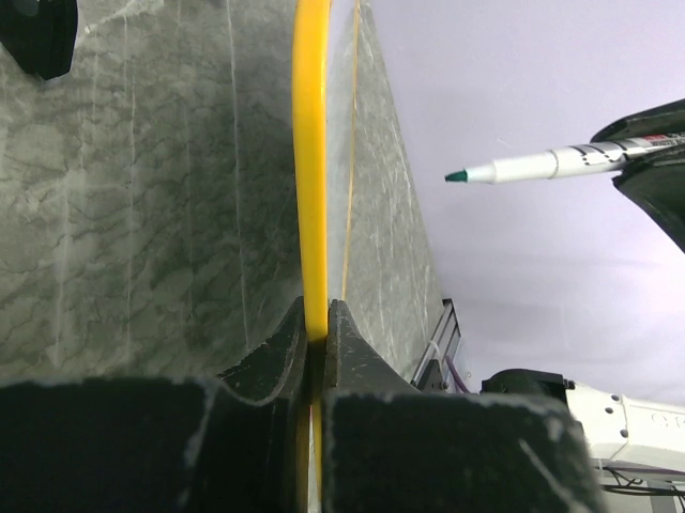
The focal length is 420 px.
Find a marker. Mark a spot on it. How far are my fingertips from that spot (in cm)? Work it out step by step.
Where the fingertips would meet: at (324, 309), depth ~ 14.9 cm
Marker: at (597, 157), depth ~ 13.3 cm
Forward = object depth - fingertip depth = 13.3 - 14.9 = -1.6 cm
Right of the fingertips ~ 8.8 cm
Down from the fingertips ~ -5.0 cm
Distance = sqrt(forward**2 + right**2 + down**2) = sqrt((-1.6)**2 + 8.8**2 + (-5.0)**2) = 10.2 cm
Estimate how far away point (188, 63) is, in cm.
24.1
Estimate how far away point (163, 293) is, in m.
0.198
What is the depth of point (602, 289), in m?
0.640
